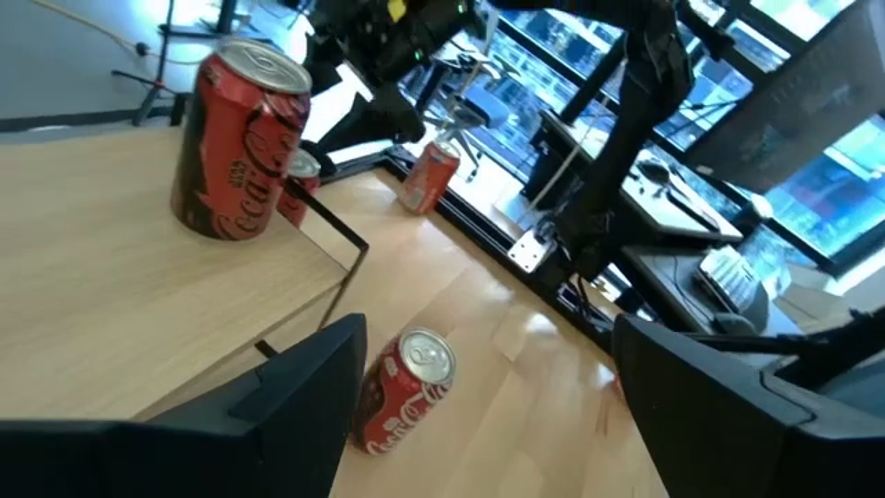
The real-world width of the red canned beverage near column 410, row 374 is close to 5.9 centimeters.
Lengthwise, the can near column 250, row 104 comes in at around 12.8 centimeters.
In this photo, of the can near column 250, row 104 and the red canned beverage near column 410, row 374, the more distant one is the red canned beverage.
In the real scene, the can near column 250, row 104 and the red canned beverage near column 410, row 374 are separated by 22.0 centimeters, point to point.
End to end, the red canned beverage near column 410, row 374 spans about 11.4 centimeters.
